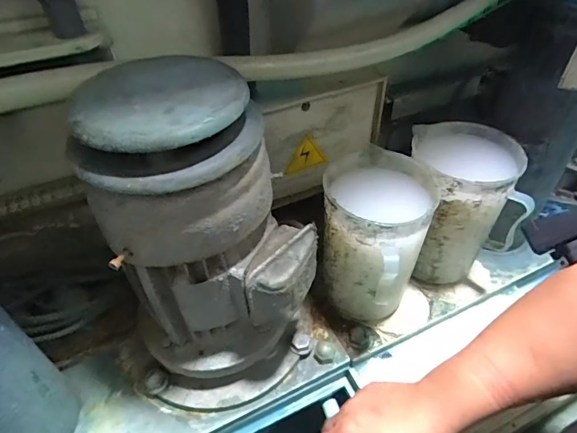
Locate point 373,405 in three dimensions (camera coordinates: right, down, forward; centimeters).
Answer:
(8.0, 17.8, 37.7)

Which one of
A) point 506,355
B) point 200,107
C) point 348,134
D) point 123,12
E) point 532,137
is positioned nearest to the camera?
point 200,107

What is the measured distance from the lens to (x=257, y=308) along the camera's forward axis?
15.61 inches

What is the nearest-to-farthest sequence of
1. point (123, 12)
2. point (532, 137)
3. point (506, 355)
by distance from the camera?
point (506, 355), point (123, 12), point (532, 137)

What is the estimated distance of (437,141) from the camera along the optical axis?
1.774 feet

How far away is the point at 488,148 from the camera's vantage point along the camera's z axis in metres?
0.533

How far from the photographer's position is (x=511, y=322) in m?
0.343

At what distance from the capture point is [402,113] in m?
0.667

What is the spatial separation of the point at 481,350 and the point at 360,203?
0.812 feet

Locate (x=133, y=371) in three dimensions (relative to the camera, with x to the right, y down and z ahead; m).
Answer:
(-0.197, 0.197, 0.509)

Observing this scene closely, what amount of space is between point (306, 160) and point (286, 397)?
32.0cm

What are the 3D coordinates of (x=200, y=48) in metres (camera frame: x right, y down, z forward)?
(-0.102, -0.196, 0.466)

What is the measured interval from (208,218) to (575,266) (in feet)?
0.977

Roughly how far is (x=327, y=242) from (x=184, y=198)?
0.756ft

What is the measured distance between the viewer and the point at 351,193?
0.534 metres

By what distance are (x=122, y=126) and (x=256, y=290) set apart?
0.186m

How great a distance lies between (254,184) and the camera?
347 millimetres

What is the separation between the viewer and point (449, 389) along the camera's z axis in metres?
0.346

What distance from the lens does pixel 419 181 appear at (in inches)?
19.09

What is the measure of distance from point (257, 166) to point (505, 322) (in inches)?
10.01

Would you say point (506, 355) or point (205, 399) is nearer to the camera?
point (506, 355)

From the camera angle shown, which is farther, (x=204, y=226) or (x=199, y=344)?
(x=199, y=344)

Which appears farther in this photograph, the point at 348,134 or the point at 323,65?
the point at 348,134
